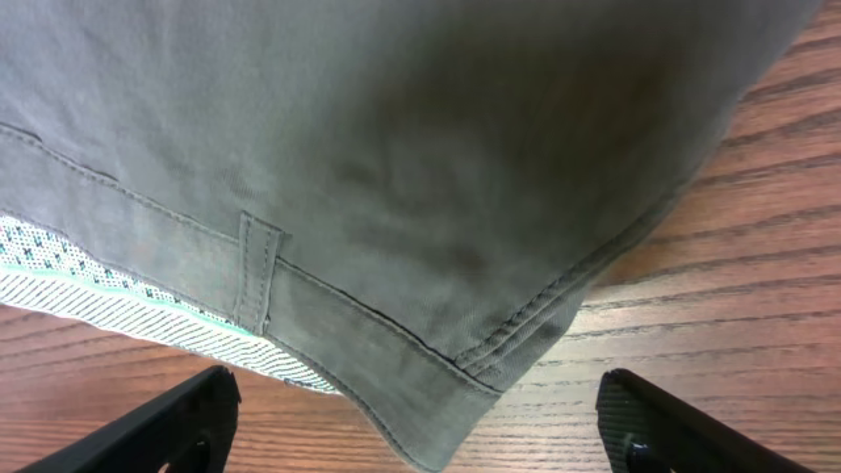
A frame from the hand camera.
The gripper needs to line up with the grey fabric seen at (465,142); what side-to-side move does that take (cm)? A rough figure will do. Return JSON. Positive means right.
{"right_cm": 1}
